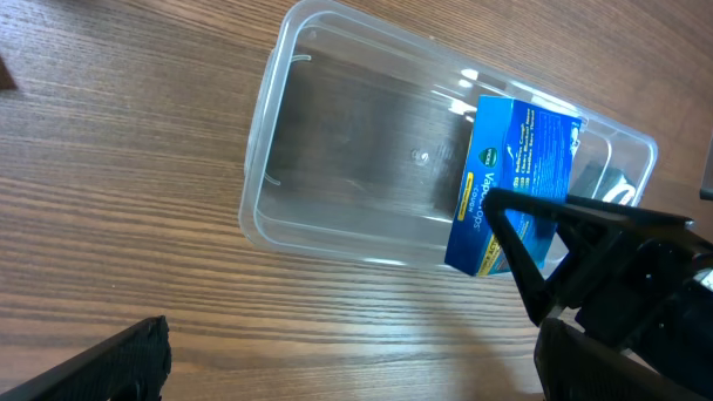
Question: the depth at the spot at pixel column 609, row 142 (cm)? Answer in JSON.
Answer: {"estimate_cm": 41.5}

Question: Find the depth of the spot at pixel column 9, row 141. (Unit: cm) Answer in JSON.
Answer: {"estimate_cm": 23.1}

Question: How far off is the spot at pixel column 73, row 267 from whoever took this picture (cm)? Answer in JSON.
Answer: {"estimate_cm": 26.4}

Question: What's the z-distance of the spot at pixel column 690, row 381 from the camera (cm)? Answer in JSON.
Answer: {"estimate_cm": 15.9}

